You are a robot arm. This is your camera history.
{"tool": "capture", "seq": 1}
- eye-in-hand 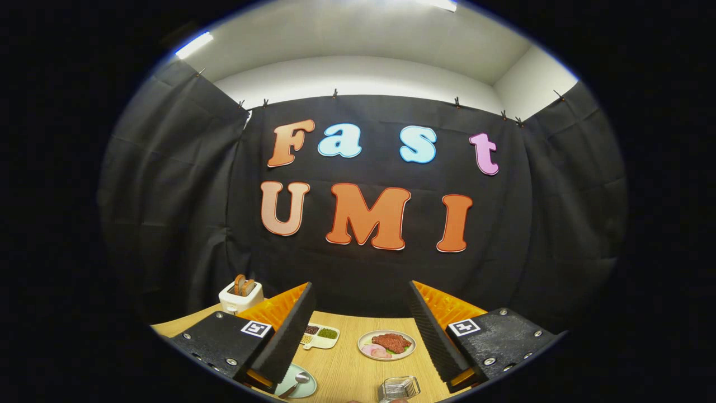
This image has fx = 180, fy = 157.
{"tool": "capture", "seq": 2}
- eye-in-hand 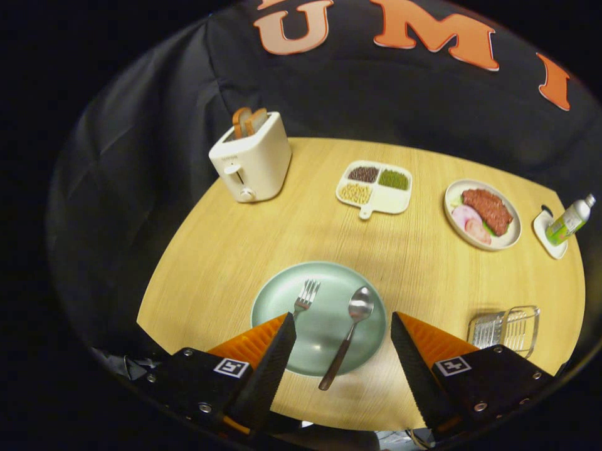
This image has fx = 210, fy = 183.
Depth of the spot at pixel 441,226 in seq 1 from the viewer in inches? ~31.1 inches
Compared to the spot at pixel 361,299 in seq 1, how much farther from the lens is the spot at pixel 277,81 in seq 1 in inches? ~10.4 inches
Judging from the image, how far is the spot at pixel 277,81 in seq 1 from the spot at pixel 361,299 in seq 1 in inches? ~75.0 inches
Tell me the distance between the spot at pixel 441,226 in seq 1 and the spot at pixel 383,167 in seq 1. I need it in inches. ~16.6 inches
